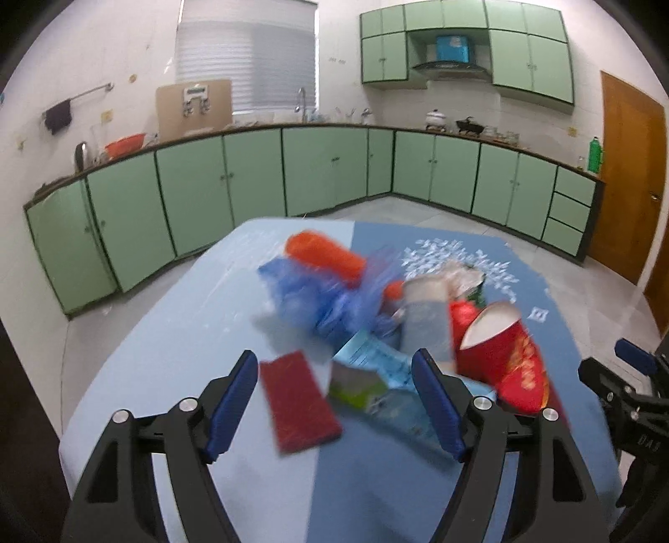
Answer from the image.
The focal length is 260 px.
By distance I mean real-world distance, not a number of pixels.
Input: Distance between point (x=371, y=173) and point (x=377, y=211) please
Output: 0.43 m.
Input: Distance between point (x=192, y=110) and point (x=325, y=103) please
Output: 1.43 m.
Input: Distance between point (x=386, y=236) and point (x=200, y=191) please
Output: 1.33 m.
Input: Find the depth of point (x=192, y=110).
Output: 1.17 m.
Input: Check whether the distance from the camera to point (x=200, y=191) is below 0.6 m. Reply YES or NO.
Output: NO.
